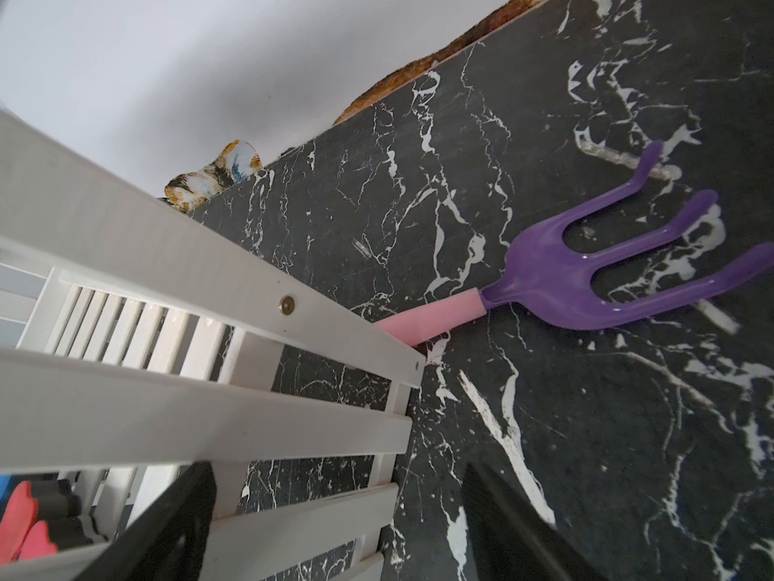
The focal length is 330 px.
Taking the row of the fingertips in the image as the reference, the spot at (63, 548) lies below it.
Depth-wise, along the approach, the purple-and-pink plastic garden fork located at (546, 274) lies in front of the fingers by 11.0 cm.
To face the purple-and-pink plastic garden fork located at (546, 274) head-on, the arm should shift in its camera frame up.
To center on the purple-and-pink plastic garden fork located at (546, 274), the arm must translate right.
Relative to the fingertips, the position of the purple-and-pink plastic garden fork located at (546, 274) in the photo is higher.
